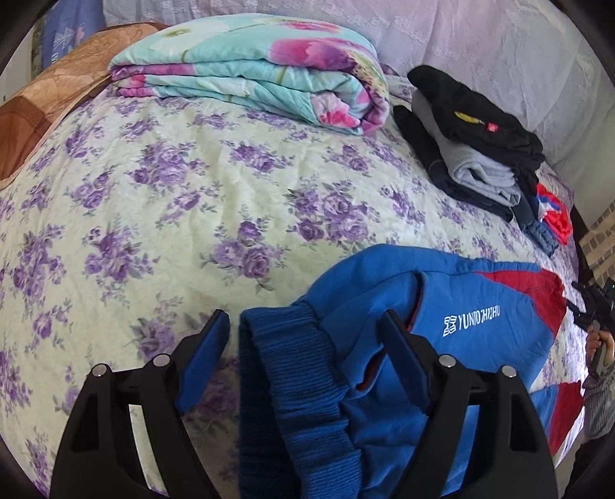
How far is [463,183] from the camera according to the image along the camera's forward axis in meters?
0.287

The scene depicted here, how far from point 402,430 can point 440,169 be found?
12.87 inches

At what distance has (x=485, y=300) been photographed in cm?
19.4

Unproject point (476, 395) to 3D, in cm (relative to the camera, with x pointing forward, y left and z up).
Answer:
(5.6, -6.1, -5.1)

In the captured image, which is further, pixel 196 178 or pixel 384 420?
pixel 196 178

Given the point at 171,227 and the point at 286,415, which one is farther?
the point at 171,227

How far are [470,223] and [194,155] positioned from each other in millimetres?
363

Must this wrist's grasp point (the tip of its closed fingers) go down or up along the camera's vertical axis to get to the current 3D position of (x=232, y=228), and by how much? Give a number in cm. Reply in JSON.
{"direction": "up", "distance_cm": 5.2}

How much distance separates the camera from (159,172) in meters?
0.171

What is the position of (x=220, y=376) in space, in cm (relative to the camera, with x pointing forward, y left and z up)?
(11.3, 4.7, -6.9)

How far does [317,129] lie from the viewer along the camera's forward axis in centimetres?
26.1

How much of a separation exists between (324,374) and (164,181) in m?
0.185

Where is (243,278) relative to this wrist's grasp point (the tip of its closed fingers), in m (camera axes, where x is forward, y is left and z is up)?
(0.017, 0.039, 0.019)

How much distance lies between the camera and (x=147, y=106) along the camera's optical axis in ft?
0.728

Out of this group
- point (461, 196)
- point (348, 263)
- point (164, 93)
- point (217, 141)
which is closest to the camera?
point (348, 263)

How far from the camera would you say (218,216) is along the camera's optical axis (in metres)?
0.166

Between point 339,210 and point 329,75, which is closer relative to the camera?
point 339,210

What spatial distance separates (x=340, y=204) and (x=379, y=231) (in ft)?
0.134

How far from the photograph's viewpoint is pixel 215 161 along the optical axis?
0.192 m

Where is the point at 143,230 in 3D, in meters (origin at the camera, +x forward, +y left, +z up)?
(0.142, 0.115, 0.016)

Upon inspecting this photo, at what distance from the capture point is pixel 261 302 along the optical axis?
142mm

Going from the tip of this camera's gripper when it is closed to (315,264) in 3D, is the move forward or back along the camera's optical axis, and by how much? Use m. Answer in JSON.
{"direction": "forward", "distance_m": 0.033}

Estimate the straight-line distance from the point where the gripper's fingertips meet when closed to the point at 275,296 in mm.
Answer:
25

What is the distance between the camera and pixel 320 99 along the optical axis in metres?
0.242

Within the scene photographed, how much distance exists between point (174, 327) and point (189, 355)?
0.187 ft

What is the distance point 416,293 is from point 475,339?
112 mm

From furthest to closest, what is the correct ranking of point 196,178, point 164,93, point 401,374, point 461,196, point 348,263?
point 461,196 > point 164,93 > point 196,178 > point 348,263 > point 401,374
